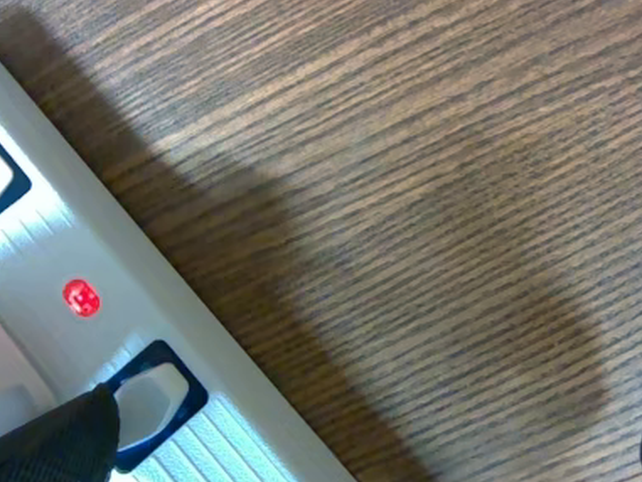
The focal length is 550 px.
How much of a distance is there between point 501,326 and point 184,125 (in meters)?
0.080

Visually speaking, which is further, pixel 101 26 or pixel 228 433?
pixel 101 26

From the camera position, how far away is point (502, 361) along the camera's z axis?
109 millimetres

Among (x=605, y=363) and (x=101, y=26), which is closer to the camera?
(x=605, y=363)

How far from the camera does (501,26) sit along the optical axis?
0.103 m

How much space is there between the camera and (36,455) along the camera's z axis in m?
0.079

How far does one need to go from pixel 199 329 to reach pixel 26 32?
8.1cm

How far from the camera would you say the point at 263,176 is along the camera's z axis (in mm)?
119

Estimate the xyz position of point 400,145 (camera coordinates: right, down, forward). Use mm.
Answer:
(16, -20, 111)

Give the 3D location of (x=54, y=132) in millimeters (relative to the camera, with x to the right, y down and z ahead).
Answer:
(-59, -24, 128)

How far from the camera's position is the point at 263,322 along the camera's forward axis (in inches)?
4.79

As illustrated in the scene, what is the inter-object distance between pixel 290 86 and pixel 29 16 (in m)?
0.065

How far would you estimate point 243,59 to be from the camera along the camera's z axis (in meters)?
0.119

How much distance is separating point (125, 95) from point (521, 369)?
0.342 ft

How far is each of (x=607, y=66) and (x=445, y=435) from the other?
81mm

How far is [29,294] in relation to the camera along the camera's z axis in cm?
10.9

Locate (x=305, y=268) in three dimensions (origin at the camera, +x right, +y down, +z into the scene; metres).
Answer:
(-0.003, 0.006, 0.118)

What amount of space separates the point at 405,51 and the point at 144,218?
2.68 inches

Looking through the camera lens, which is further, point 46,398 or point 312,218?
point 312,218

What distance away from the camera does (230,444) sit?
0.344ft

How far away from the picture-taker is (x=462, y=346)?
111 mm
